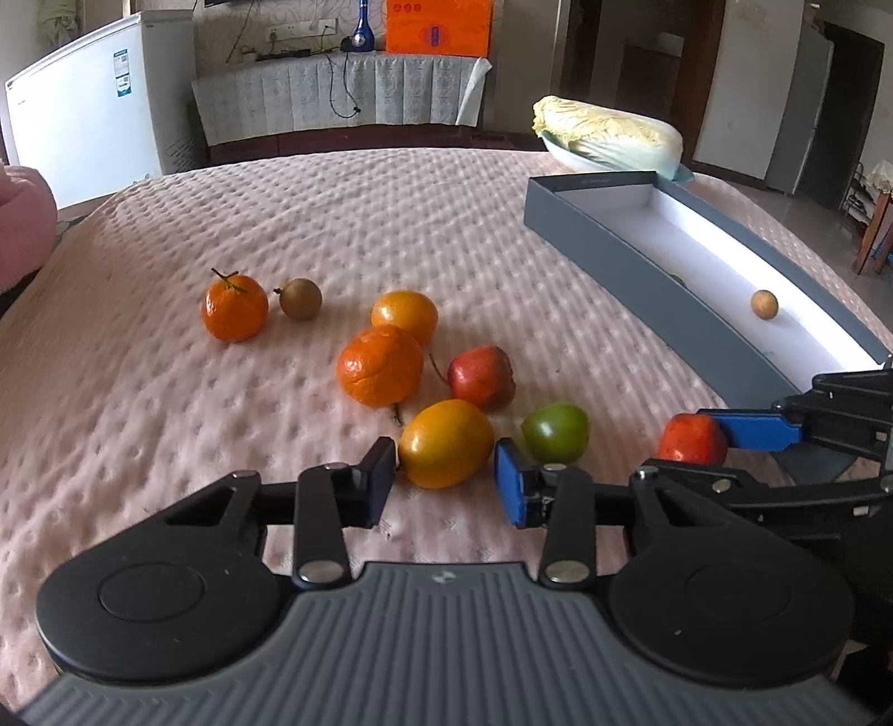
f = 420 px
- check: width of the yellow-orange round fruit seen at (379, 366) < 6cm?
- Yes
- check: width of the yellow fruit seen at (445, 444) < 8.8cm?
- Yes
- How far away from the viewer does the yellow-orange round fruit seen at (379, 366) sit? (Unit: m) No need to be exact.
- 0.18m
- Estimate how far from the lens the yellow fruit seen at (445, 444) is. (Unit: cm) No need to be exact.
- 14cm
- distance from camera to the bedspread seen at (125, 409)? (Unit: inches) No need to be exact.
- 7in
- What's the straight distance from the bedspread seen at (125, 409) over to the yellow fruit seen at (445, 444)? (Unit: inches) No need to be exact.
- 7in
